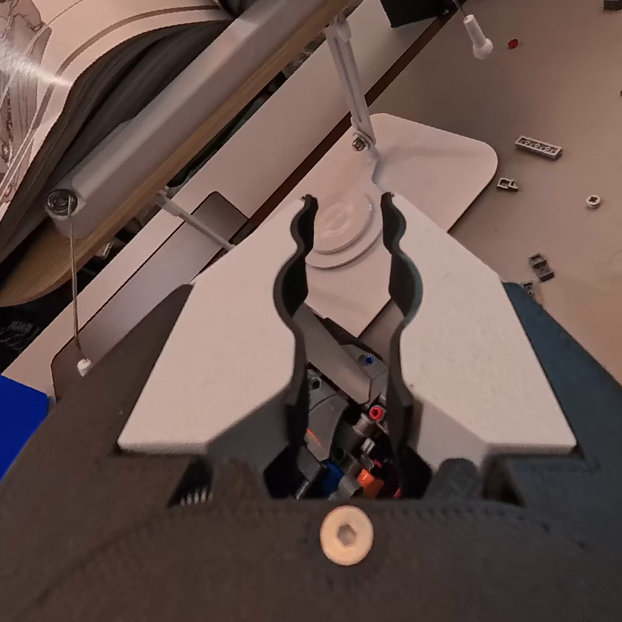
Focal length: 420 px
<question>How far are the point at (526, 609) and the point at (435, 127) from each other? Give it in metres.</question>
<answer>roughly 0.351m</answer>
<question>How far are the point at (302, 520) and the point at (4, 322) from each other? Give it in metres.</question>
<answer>roughly 2.016m</answer>
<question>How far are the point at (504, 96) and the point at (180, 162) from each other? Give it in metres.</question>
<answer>roughly 0.261m</answer>
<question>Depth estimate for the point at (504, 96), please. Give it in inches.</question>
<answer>roughly 11.9in</answer>
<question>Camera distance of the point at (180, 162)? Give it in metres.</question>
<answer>roughly 0.203m</answer>
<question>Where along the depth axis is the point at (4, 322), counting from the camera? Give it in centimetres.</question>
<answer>roughly 172.4cm</answer>
